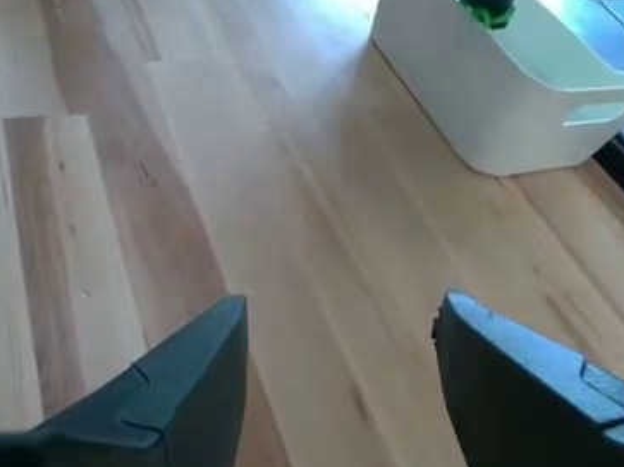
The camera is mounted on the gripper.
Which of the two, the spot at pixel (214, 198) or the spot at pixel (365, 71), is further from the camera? The spot at pixel (365, 71)
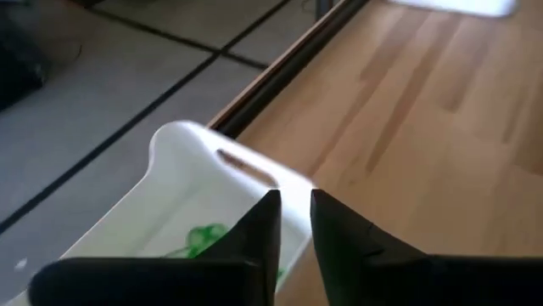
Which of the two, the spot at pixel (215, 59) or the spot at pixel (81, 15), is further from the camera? The spot at pixel (81, 15)
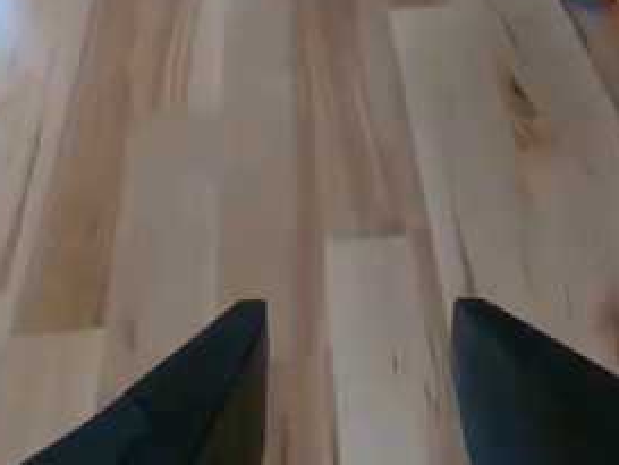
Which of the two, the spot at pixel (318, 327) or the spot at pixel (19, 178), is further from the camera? The spot at pixel (19, 178)
